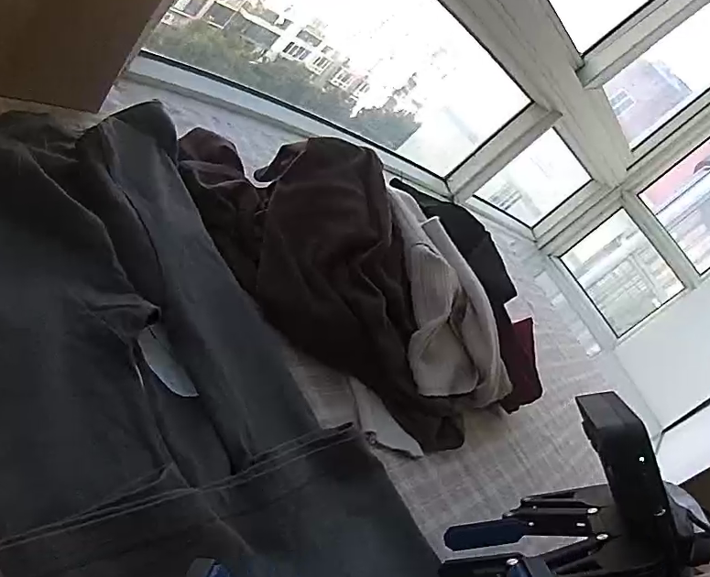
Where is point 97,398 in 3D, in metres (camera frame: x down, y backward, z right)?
(0.052, -0.267, -0.135)

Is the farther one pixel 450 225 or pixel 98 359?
pixel 450 225

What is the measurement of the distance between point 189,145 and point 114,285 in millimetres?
233

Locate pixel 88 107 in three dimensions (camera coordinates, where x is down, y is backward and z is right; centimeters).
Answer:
(-18.8, -48.4, -25.3)

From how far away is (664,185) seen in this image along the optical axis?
5.051 ft

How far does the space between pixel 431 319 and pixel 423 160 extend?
735mm

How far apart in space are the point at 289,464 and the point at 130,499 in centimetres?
10.9

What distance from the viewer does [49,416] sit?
238 mm

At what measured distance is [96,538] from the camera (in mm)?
210

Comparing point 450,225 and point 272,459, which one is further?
point 450,225

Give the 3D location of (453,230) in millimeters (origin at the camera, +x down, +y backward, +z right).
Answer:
(-65, -604, 106)

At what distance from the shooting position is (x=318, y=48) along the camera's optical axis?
799 mm

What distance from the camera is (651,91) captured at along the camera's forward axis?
4.400 feet

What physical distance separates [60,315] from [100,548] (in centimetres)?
13.2

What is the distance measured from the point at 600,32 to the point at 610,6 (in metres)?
0.066

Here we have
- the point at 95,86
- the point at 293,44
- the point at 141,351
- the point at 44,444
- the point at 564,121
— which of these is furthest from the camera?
the point at 564,121

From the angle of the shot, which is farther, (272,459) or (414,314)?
(414,314)

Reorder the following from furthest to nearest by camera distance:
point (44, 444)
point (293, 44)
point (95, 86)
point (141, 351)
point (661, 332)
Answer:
point (661, 332) > point (293, 44) > point (95, 86) > point (141, 351) > point (44, 444)

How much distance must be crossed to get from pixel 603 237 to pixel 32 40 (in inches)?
64.04

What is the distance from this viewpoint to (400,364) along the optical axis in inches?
17.82

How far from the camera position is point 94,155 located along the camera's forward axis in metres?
0.382

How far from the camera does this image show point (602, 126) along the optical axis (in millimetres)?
1225

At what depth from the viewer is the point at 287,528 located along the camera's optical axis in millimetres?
288
